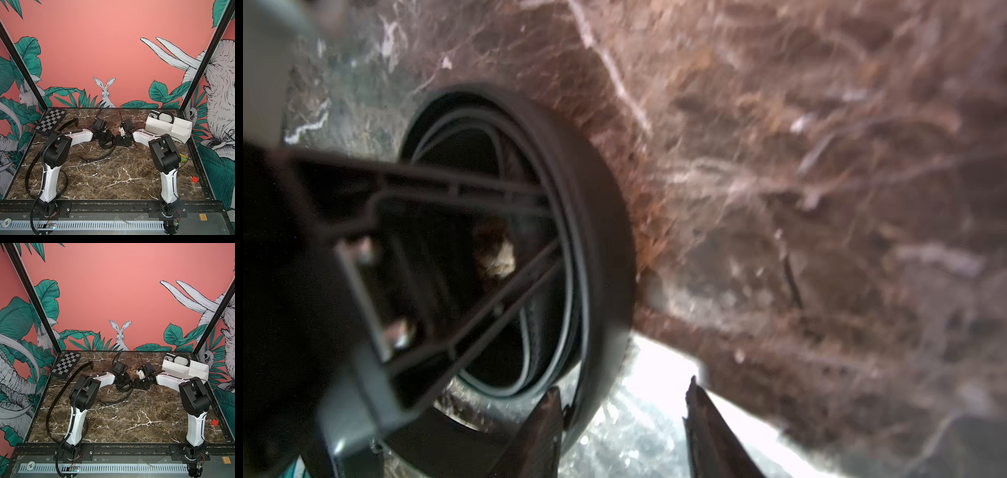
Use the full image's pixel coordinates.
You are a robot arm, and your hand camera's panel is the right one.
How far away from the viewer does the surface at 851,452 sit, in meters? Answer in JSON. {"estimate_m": 0.082}
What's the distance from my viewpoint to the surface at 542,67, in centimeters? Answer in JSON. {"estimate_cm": 11.5}
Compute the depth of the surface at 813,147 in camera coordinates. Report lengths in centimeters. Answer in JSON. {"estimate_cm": 7.6}
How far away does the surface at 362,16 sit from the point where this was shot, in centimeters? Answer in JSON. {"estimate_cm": 17.5}
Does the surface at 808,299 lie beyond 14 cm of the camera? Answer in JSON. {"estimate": false}
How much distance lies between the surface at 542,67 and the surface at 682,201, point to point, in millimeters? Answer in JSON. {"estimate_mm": 82}
